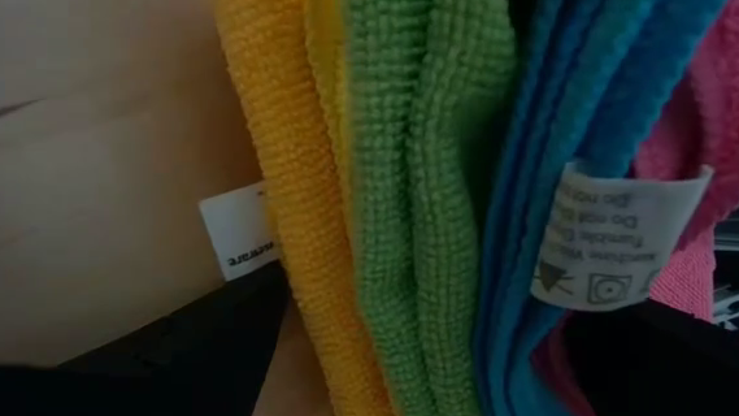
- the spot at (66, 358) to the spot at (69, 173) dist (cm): 3
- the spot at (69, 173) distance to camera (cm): 7
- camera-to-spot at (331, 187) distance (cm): 8
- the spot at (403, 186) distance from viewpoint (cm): 7
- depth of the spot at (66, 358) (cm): 7
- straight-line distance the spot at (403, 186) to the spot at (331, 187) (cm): 2
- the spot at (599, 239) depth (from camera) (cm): 6
